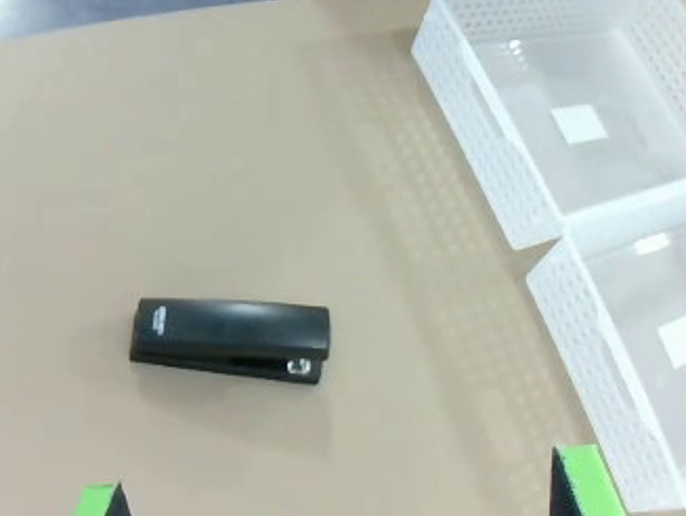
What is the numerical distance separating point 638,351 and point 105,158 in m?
0.43

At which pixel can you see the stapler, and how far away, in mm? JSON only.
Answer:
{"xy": [231, 338], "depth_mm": 423}

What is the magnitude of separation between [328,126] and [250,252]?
0.408 ft

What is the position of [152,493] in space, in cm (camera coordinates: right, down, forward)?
(-11.0, 13.7, 41.9)

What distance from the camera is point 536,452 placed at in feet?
1.67

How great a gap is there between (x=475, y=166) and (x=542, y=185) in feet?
0.28

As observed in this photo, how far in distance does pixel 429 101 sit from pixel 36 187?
12.30 inches

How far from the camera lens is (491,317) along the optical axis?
542 millimetres

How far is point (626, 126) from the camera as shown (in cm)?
67.3

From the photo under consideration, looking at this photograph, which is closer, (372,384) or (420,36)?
(372,384)

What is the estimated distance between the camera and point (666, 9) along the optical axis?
2.227 feet

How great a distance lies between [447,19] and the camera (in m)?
0.55

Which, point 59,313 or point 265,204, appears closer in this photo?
point 59,313

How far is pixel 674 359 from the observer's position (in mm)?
579

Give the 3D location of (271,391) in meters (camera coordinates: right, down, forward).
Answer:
(-0.044, 0.083, 0.468)

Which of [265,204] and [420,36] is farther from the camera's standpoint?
[420,36]

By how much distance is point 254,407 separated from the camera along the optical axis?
1.511 feet

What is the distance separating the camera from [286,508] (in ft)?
1.45
